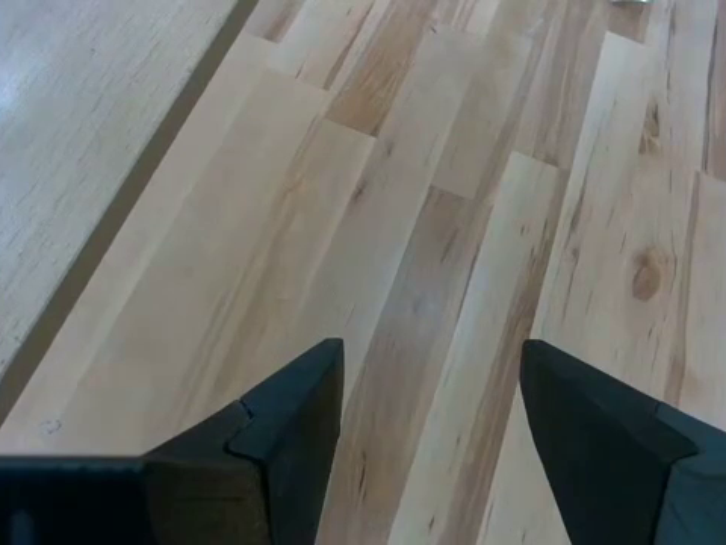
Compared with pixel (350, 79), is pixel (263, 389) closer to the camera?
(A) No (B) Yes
B
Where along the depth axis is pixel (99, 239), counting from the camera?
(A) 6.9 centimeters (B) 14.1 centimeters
B
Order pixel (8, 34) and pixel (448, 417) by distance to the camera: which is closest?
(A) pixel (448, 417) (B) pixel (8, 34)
B
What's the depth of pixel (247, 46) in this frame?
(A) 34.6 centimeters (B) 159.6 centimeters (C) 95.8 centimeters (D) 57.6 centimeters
A
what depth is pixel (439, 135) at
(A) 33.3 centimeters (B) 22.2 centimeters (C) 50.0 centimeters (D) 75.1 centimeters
A
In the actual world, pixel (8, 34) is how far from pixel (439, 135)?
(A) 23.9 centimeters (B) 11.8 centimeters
A
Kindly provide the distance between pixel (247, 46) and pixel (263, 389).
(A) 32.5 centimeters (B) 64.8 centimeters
A
